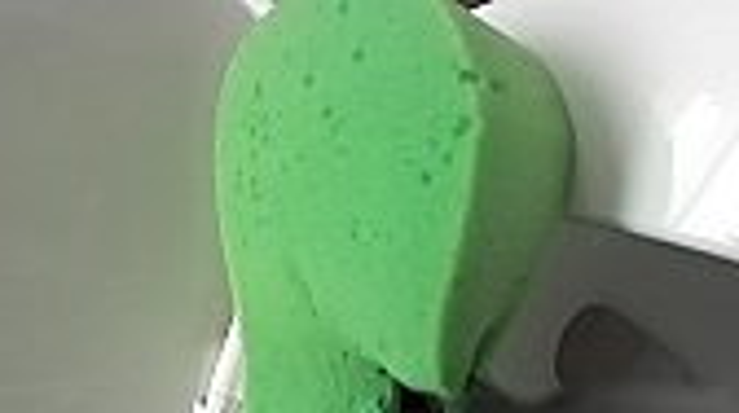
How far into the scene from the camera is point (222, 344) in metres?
0.245

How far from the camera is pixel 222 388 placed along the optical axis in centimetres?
23.5

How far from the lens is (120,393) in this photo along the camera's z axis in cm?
23.4

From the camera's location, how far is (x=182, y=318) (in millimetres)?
237

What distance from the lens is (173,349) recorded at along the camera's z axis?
0.240 metres

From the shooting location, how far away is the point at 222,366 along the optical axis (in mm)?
236

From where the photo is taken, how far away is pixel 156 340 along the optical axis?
0.235m

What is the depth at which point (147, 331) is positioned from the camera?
232 millimetres
